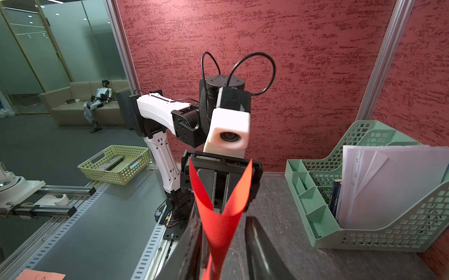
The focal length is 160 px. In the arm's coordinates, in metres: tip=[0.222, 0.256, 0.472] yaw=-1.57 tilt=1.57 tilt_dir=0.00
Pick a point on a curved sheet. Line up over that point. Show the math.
Curved sheet: at (220, 229)
Where the gripper would land: below the picture
Offset right in the picture ≈ -0.001 m
Offset up in the picture ≈ -0.015 m (measured in the arm's xy plane; from this camera angle, the point appears above the landing spot)
Picture right, in the arm's axes = (cos(yaw), sin(yaw)) = (cos(-1.57), sin(-1.57)) = (0.001, -1.000)
Picture up, in the arm's axes = (-sin(yaw), cos(yaw)) = (1.000, 0.001)
Move = offset right · picture right + offset up · picture up = -0.001 · (0.001, -1.000) + (-0.015) · (1.000, 0.001) = (-0.015, 0.001) m
Goal = tip + move = (0.222, 0.256) + (-0.015, 0.001) = (0.207, 0.257) m
Distance to move = √((-0.015)² + 0.001²) = 0.015 m
Lined up already (within 0.02 m)? 0.015 < 0.02, so yes
